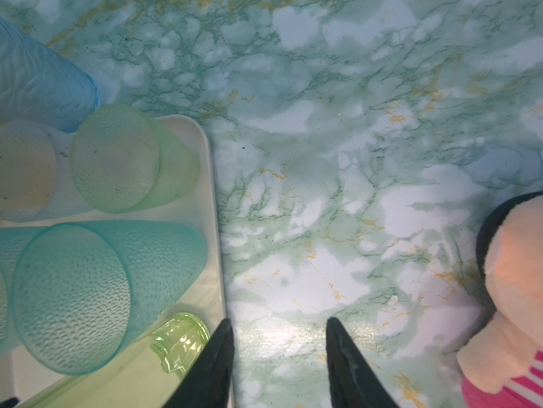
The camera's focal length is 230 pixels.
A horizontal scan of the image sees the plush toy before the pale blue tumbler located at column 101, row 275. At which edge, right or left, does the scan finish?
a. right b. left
b
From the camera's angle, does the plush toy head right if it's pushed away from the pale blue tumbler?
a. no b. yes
b
